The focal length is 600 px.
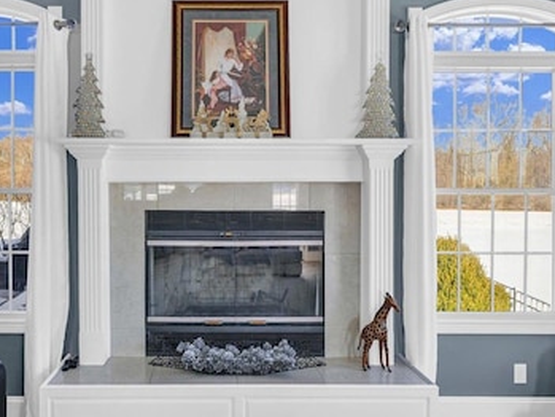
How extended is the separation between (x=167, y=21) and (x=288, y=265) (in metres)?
1.58

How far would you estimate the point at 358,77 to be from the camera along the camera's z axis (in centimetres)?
349

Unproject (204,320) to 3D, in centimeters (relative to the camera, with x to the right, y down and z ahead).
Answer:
(-44, 66, 352)

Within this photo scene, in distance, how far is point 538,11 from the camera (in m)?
3.64

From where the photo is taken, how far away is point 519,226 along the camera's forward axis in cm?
374

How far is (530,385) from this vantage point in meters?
3.67

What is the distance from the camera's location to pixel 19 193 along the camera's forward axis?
341 cm

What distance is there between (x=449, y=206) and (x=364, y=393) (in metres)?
1.31

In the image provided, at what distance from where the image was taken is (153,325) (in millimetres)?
3462

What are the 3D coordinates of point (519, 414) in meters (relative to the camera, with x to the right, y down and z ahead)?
(1.37, 1.18, 3.63)

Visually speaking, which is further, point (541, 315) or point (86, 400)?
point (541, 315)

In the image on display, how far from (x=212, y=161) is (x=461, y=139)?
1.51 metres

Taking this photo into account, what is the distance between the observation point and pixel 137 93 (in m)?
3.36

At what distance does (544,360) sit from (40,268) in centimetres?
293

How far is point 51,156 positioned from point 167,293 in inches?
40.8

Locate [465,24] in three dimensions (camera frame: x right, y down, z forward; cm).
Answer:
(101, -100, 335)

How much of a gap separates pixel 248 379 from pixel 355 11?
2.13 meters

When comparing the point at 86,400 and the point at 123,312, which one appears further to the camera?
the point at 123,312

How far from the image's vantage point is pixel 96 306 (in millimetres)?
3282

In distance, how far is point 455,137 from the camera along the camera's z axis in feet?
12.1

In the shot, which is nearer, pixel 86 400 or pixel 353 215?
pixel 86 400
